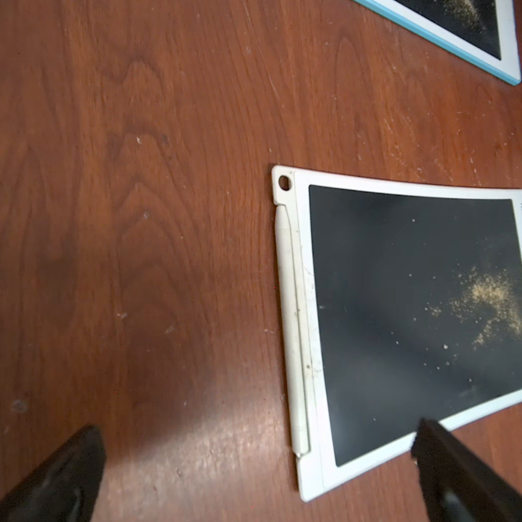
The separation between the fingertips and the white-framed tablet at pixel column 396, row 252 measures 0.15 m.
